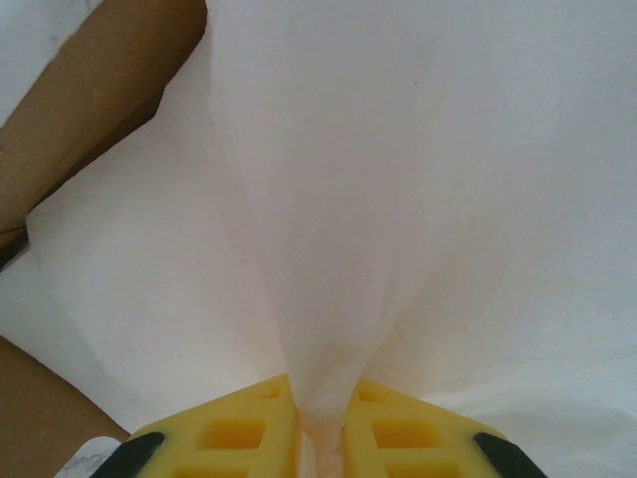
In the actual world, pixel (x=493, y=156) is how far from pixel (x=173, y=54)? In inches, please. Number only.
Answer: 3.1
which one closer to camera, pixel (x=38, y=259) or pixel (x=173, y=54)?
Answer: pixel (x=173, y=54)
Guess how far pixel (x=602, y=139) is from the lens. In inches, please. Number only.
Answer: 3.5
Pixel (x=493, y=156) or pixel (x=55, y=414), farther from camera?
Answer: pixel (x=55, y=414)
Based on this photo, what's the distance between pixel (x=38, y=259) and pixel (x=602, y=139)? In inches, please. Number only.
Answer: 5.9
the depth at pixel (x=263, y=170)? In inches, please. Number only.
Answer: 3.8
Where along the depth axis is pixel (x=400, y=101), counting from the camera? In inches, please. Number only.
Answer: 3.6
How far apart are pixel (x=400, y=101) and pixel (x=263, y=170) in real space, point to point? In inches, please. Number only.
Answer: 1.4
